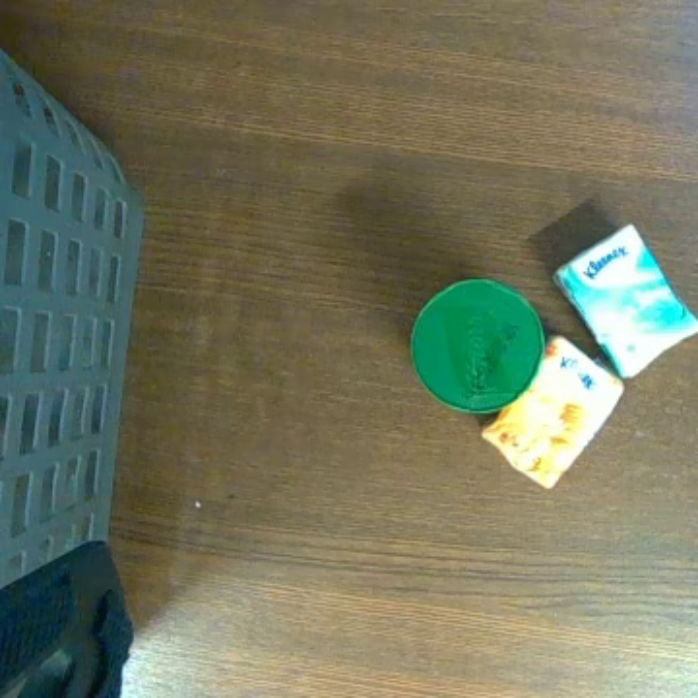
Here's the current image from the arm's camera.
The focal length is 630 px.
From the viewpoint of someone looking back toward the camera, is the green lid at pixel (x=479, y=342) right of the teal packet at pixel (x=613, y=282)?
A. yes
B. no
A.
Which way should the wrist camera pan, right or left, to bring the teal packet at pixel (x=613, y=282) to the middle of the image?
A. left
B. right
B.
